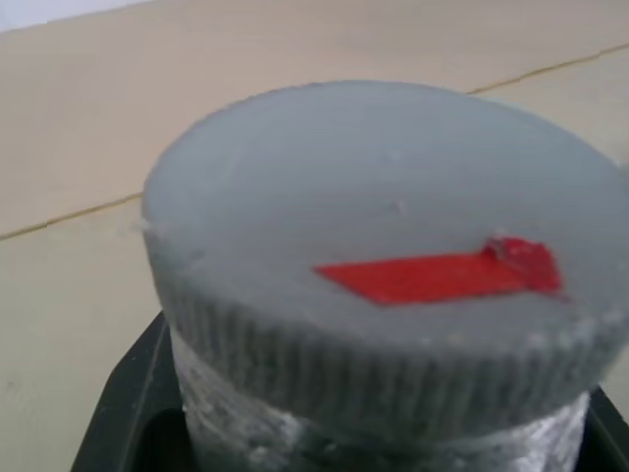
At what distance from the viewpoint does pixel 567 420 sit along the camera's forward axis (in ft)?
0.200

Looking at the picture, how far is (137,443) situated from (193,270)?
23 millimetres

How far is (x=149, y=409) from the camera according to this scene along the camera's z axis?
60mm

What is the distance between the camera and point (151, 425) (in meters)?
0.059

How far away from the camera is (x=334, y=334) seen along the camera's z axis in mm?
51

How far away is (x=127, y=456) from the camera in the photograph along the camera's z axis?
0.182 ft

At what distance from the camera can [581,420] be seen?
64 millimetres

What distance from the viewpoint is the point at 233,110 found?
0.221 ft

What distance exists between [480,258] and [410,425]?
0.022 meters

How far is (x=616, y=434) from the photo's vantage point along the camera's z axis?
0.064 metres

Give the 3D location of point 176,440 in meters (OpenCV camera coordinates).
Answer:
(-0.018, 0.027, 0.062)

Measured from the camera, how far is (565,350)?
0.171ft

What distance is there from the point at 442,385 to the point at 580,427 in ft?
0.081

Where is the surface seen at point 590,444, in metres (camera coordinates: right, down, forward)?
(0.036, 0.027, 0.065)

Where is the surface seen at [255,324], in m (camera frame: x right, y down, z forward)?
(-0.006, 0.010, 0.052)

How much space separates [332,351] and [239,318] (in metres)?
0.011
